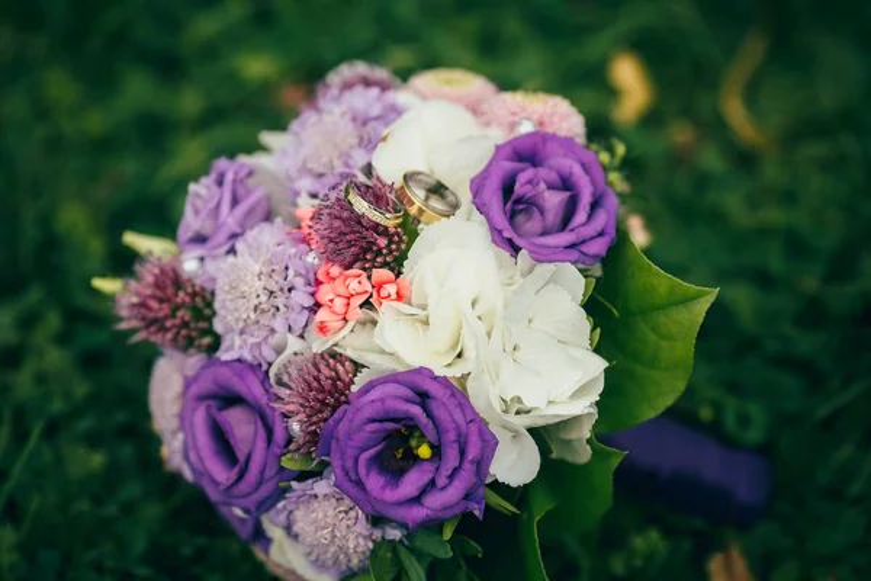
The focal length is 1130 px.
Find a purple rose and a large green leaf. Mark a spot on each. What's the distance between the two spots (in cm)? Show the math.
Purple rose: pixel (410, 449), depth ≈ 39.5 cm
Large green leaf: pixel (643, 336), depth ≈ 42.7 cm
Gap across the image ≈ 9.6 cm
Depth gap = 42.7 - 39.5 = 3.2 cm
Straight-line distance = √(gap across the image² + depth gap²) = √(9.6² + 3.2²) = 10.1 cm
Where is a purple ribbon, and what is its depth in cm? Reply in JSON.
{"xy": [691, 472], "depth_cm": 52.0}
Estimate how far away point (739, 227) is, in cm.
65.8
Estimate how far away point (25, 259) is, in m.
0.625
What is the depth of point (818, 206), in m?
0.677
